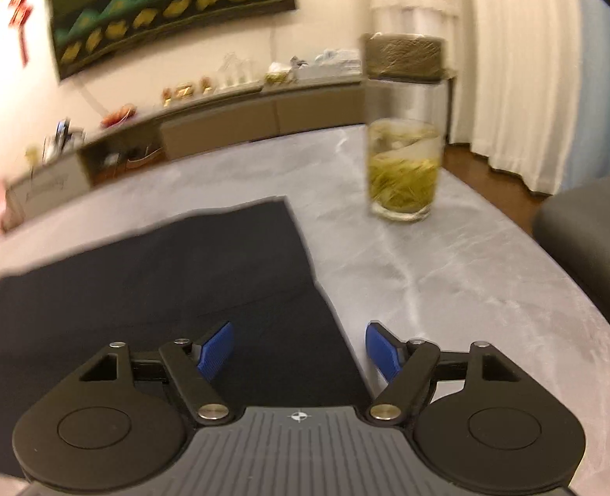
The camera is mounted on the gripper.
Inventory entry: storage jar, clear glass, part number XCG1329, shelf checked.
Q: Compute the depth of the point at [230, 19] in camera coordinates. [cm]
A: 118.7 centimeters
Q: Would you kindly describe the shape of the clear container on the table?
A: The clear container is cylindrical.
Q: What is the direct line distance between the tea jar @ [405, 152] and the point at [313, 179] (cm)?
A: 13.3 centimeters
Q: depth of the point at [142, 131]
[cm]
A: 137.5 centimeters
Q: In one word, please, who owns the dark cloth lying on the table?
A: Unknown
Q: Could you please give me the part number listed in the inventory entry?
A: Part number XCG1329
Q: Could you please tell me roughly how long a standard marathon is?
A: A standard marathon is about 42.2 kilometres long.
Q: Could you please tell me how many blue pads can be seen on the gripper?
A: Two blue pads
